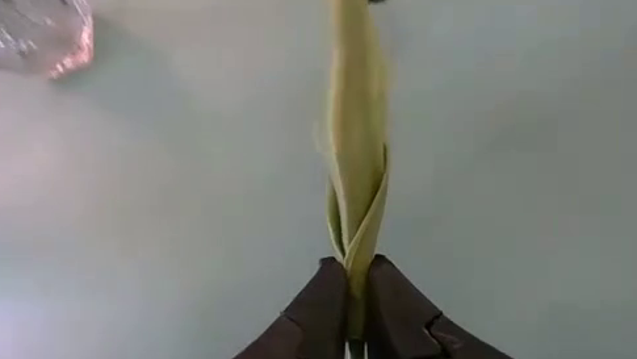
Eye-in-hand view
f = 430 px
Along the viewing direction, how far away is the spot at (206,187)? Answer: roughly 21.9 cm
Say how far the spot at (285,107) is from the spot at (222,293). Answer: roughly 9.8 cm
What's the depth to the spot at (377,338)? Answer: roughly 7.6 cm
